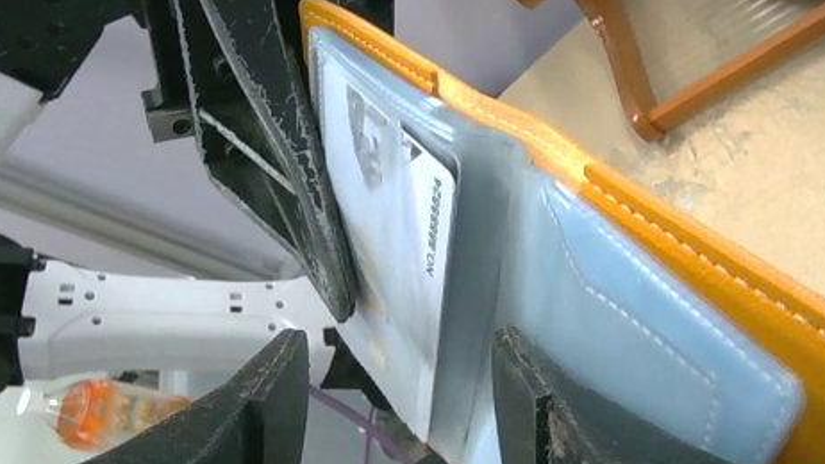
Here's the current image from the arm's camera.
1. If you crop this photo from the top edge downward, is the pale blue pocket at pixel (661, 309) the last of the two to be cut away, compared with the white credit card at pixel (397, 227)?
yes
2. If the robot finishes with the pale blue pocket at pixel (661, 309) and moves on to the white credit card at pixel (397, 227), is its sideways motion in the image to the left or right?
left
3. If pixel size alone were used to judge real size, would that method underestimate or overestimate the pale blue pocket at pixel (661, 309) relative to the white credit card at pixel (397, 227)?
overestimate
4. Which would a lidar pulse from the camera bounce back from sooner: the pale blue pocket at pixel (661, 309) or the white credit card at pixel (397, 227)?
the pale blue pocket
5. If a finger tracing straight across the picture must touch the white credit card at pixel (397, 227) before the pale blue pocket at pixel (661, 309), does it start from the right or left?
left
